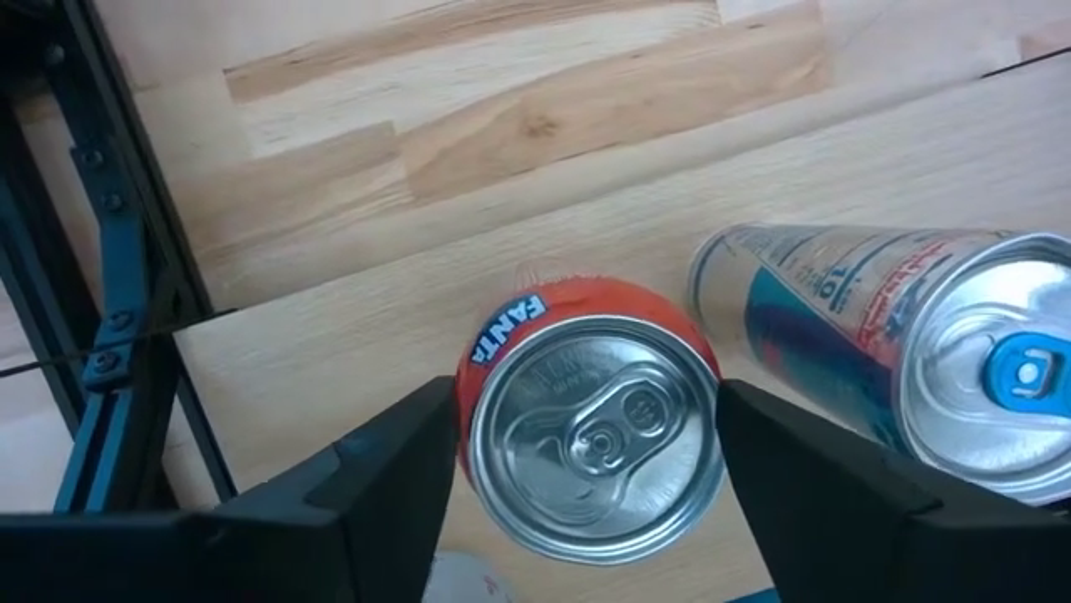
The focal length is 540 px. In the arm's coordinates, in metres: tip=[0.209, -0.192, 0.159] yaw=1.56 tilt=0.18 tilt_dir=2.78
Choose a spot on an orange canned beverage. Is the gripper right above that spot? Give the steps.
Orange canned beverage: at (589, 453)
Going straight down, the gripper lands at: (590, 401)
Error right in the image ≈ 0.000 m
Error up in the image ≈ -0.010 m
Image right, in the arm's axes = (cos(yaw), sin(yaw)) = (cos(1.56), sin(1.56)) = (0.011, 1.000)
Image up, in the arm's axes = (-sin(yaw), cos(yaw)) = (-1.000, 0.011)
Move = error right * image right + error up * image up = 0.000 * (0.011, 1.000) + (-0.010) * (-1.000, 0.011) = (0.010, 0.000) m
Target = tip + move = (0.209, -0.192) + (0.010, 0.000) = (0.219, -0.192) m
Distance to move = sqrt(0.010^2 + 0.000^2) = 0.010 m
Lined up (within 0.02 m)? 0.010 < 0.02, so yes
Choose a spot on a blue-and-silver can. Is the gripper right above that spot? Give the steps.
Blue-and-silver can: at (906, 324)
Going straight down, the gripper lands at: (590, 401)
Error right in the image ≈ 0.061 m
Error up in the image ≈ 0.017 m
Image right, in the arm's axes = (cos(yaw), sin(yaw)) = (cos(1.56), sin(1.56)) = (0.011, 1.000)
Image up, in the arm's axes = (-sin(yaw), cos(yaw)) = (-1.000, 0.011)
Move = error right * image right + error up * image up = 0.061 * (0.011, 1.000) + 0.017 * (-1.000, 0.011) = (-0.016, 0.061) m
Target = tip + move = (0.209, -0.192) + (-0.016, 0.061) = (0.193, -0.131) m
Distance to move = sqrt((-0.016)^2 + 0.061^2) = 0.063 m
Lined up (within 0.02 m)? 0.063 >= 0.02, so no
